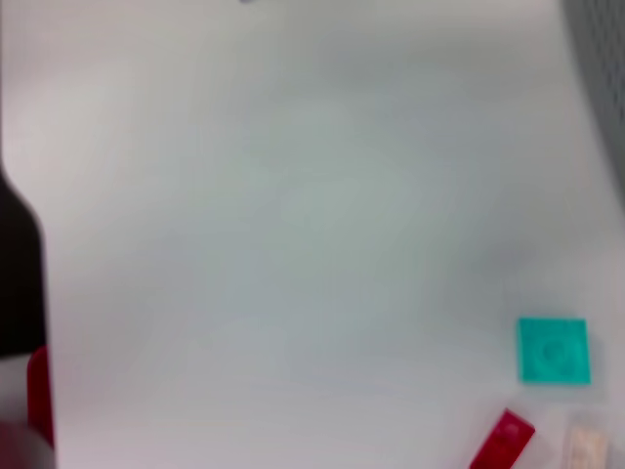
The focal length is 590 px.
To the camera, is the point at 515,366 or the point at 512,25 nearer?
the point at 515,366

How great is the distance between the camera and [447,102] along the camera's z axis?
351mm

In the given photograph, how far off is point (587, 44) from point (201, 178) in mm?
222

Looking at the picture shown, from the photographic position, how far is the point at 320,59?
37.0cm

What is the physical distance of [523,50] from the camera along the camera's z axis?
355mm

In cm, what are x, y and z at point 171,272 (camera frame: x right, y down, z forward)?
(-8.3, 2.0, 33.5)

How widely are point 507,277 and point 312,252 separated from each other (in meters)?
0.104

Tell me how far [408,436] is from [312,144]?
0.560 ft

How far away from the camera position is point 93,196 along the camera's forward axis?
13.98 inches

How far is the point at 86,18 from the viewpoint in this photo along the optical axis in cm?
40.0

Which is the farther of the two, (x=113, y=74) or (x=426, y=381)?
(x=113, y=74)

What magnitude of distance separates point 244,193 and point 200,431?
0.132 meters

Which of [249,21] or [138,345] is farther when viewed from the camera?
[249,21]

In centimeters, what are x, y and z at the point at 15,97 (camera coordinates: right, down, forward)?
(-19.5, -9.0, 38.4)

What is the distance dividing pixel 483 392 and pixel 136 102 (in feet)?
0.873

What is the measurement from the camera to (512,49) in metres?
0.357

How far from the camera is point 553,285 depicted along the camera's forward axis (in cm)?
30.8

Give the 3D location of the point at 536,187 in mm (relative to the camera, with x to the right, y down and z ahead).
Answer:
(120, -27, 327)

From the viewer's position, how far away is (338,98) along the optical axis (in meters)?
0.360

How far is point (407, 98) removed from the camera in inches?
13.96

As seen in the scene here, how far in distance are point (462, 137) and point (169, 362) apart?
0.678ft
